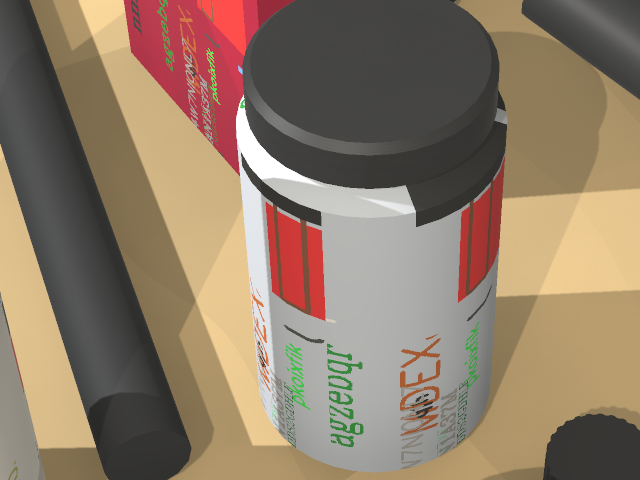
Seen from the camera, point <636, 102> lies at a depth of 60.4 centimeters.
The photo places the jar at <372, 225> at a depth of 42.2 centimeters.
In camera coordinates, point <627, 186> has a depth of 57.7 centimeters.
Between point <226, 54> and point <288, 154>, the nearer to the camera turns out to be point <288, 154>.
